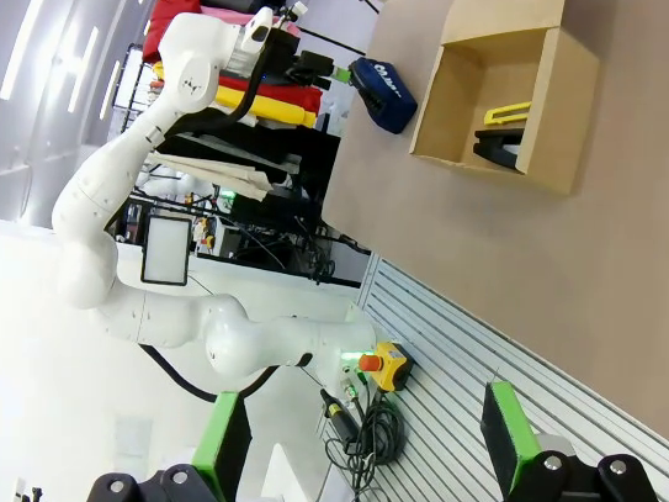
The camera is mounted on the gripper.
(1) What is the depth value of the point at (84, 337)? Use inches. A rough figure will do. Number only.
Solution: 60
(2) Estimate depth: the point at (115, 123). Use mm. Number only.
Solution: 6493
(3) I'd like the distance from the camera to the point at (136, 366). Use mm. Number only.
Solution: 1590
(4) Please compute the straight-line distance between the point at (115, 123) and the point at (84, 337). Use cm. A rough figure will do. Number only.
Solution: 610
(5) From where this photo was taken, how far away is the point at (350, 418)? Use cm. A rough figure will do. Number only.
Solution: 104
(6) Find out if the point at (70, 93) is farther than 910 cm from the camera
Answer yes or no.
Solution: no
